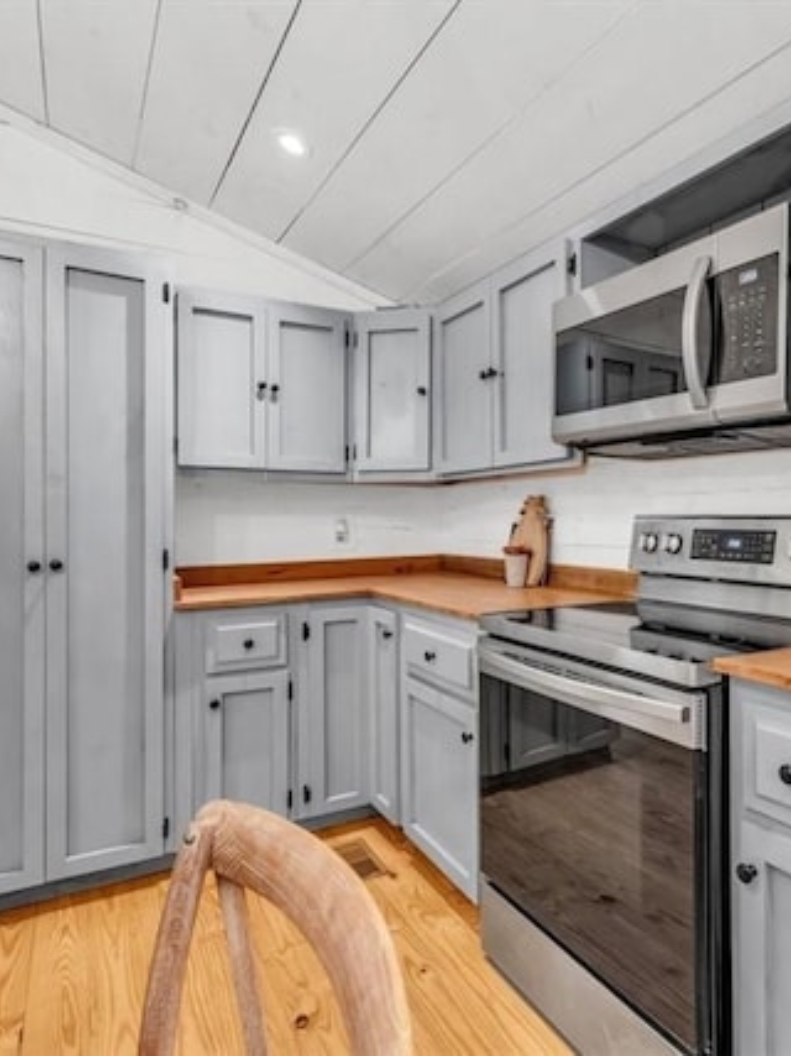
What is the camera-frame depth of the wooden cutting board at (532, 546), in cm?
284.4
